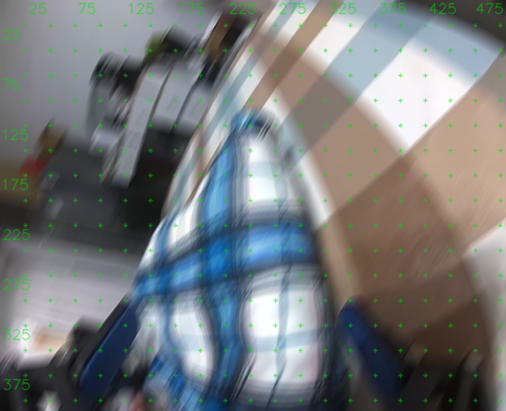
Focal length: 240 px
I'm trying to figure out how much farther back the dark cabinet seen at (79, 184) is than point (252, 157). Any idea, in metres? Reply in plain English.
The additional distance from the camera to the dark cabinet seen at (79, 184), beyond point (252, 157), is 1.41 m.
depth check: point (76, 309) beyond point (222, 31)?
yes
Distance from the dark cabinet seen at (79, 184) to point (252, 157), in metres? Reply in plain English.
The estimated distance from the dark cabinet seen at (79, 184) to point (252, 157) is 1.99 m.
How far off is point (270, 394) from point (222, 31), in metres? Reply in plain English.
The distance of point (222, 31) from point (270, 394) is about 1.36 m.
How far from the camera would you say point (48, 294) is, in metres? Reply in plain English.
From the viewpoint of this photo, point (48, 294) is 2.20 m away.
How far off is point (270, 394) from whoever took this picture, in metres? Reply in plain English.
Looking through the camera, point (270, 394) is about 0.09 m away.
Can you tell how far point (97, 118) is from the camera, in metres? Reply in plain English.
Point (97, 118) sits 1.60 m from the camera.
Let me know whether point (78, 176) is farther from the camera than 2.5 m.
no
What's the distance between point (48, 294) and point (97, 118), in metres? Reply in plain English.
Going straight from point (48, 294) to point (97, 118) covers 2.51 m.
